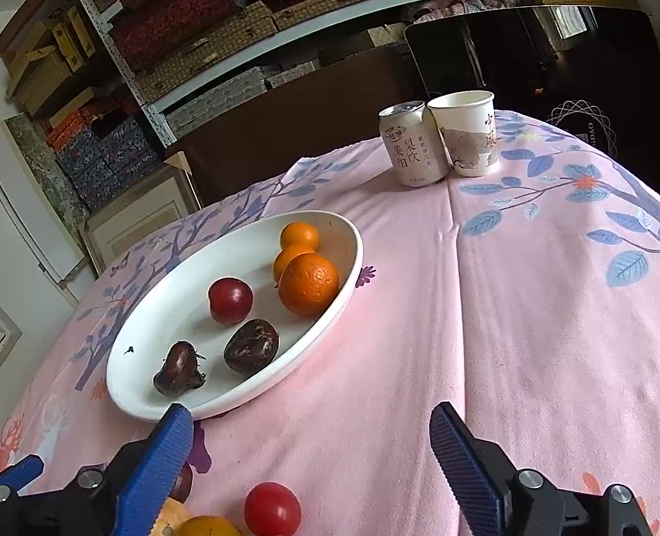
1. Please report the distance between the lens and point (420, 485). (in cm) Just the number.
13.8
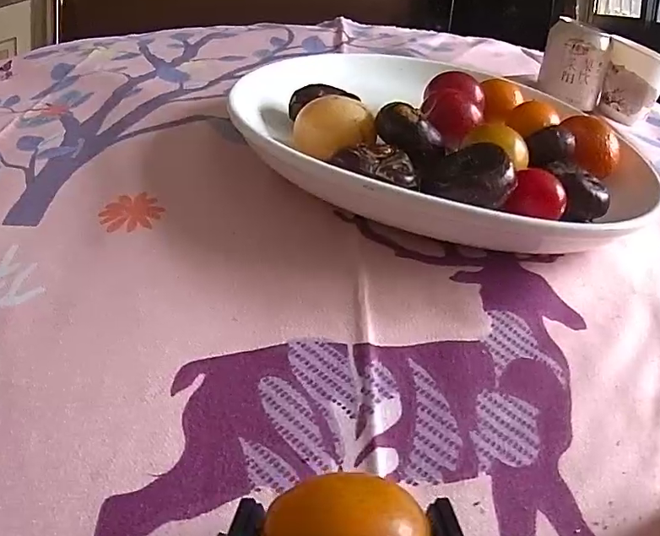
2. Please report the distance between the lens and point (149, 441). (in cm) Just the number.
14.3
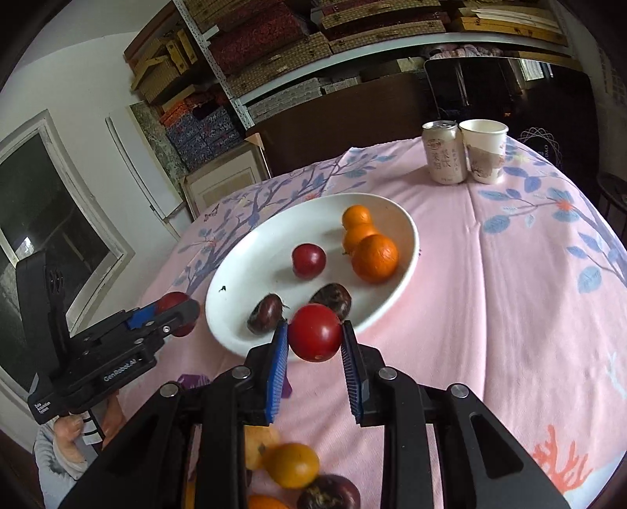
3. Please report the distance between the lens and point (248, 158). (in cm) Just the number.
113.6
